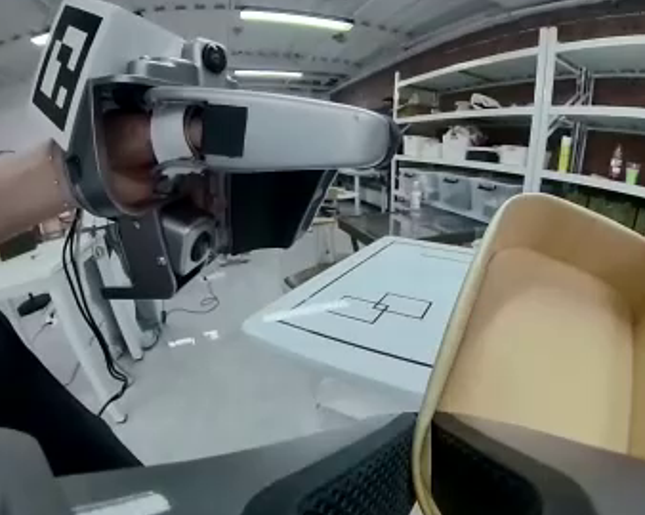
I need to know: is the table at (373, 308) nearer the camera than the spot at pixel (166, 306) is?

Yes.

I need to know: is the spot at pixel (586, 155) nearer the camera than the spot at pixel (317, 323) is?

No.

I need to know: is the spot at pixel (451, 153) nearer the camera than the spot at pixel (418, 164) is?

Yes.

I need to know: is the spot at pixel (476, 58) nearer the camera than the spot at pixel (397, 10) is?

Yes.

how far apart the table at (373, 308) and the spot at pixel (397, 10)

4.20 meters.

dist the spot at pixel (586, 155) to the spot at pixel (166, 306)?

3.67 meters.

